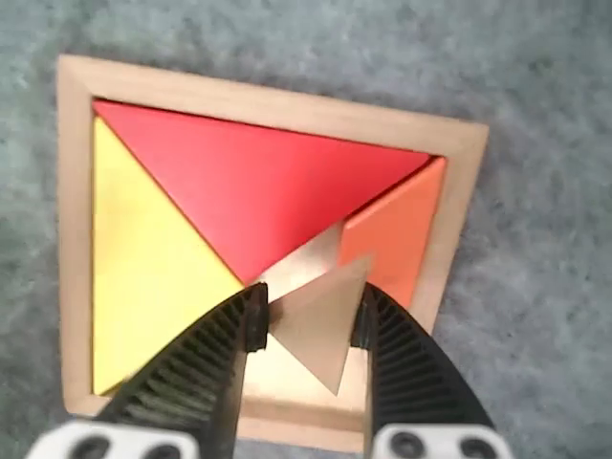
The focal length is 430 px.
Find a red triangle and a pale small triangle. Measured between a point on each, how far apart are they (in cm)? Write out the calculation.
Red triangle: pixel (258, 182), depth ~ 13.0 cm
Pale small triangle: pixel (316, 339), depth ~ 11.7 cm
Difference across the image ~ 4.7 cm
Depth difference = 13.0 - 11.7 = 1.3 cm
Total distance = sqrt(difference across the image**2 + depth difference**2) = sqrt(4.7**2 + 1.3**2) = 4.9 cm
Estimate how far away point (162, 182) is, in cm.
13.1
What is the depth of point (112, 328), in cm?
14.9
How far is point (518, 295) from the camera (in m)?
0.150
